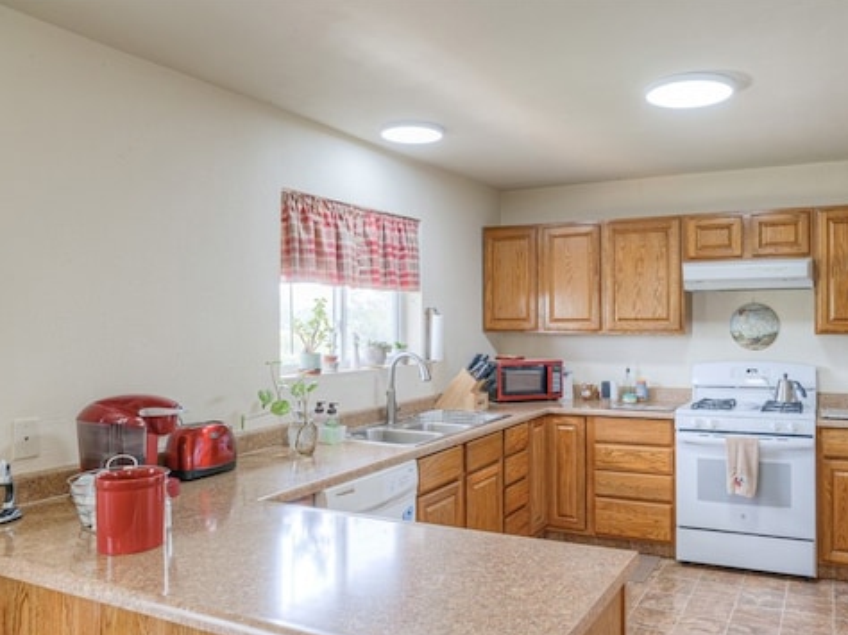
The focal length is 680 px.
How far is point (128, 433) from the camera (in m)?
2.074
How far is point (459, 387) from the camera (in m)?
4.098
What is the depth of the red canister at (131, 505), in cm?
151.3
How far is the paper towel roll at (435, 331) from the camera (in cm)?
409.8
